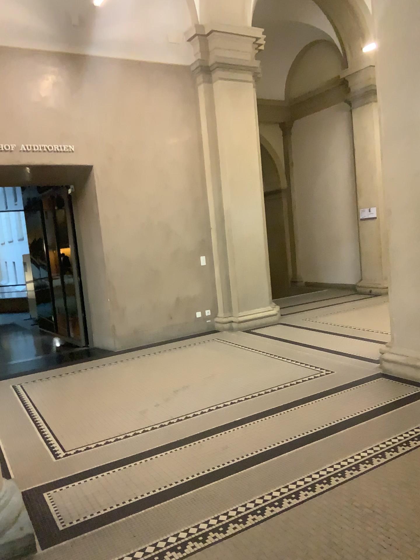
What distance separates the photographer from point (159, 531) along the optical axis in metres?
2.48

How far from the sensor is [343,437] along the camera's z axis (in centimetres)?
335

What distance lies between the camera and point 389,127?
448cm

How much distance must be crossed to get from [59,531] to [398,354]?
3422 mm

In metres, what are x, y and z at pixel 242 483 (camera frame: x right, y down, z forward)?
(0.21, 1.29, 2.88)

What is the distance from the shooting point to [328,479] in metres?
2.83

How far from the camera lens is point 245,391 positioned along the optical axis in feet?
14.9

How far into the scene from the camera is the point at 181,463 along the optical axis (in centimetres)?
321

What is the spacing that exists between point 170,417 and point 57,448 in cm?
96

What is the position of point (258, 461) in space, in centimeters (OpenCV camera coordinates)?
(33, 126, 313)

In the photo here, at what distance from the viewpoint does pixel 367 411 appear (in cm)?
375

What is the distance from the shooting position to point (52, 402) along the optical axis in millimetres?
4652

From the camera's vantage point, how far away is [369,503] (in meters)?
2.57

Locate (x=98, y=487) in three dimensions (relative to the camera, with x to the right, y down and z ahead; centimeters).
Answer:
(-71, 137, 298)

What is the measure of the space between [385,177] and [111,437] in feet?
11.5

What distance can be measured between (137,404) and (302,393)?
155 cm
